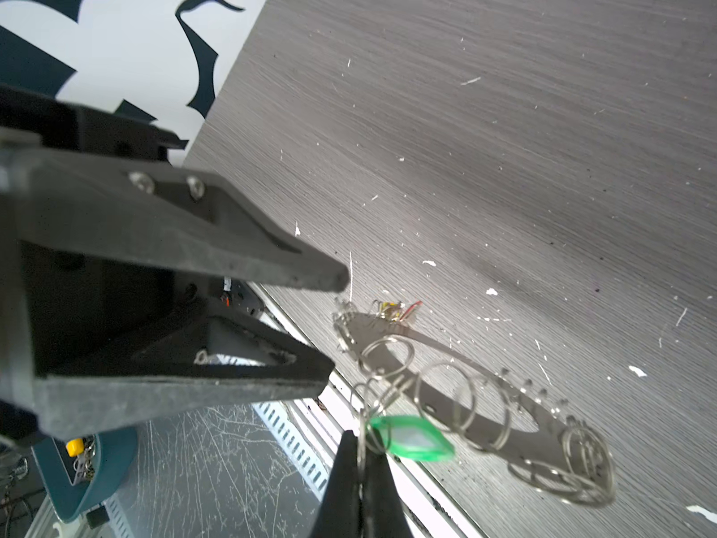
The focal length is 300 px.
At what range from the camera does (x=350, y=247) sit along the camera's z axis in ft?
1.349

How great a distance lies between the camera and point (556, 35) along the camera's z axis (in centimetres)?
33.4

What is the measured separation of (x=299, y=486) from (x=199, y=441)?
193 millimetres

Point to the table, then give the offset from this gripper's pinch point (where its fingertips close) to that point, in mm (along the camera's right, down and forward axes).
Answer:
[555,162], offset (209, -157, 225)

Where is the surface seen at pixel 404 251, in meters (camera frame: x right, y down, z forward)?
(0.057, -0.020, 0.378)

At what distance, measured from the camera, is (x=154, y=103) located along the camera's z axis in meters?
0.573

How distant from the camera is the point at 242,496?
0.429 metres

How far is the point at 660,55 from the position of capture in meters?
0.292

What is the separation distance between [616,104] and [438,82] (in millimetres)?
192

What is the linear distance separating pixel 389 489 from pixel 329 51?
21.49 inches

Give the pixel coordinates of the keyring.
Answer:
(485, 431)

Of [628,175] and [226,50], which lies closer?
[628,175]

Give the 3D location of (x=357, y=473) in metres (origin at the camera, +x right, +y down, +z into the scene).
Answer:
(0.000, 0.046, 0.072)

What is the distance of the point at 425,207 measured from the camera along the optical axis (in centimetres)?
37.4

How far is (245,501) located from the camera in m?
0.425

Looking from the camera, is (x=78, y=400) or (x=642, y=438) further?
(x=642, y=438)

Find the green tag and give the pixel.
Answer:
(409, 440)

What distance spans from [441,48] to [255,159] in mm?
319

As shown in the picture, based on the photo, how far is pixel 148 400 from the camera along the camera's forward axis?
9.2 centimetres

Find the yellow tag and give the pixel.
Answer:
(389, 308)

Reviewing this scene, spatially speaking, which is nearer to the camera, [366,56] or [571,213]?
[571,213]
